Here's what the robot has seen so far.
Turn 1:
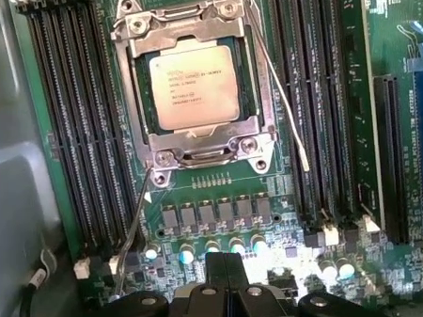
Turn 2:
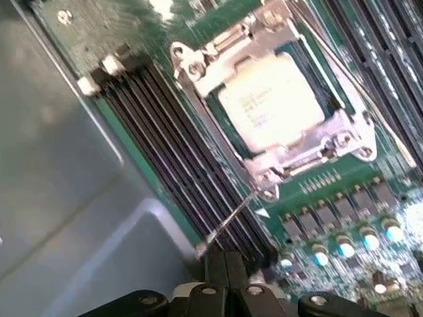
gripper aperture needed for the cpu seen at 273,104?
4.3 centimetres.

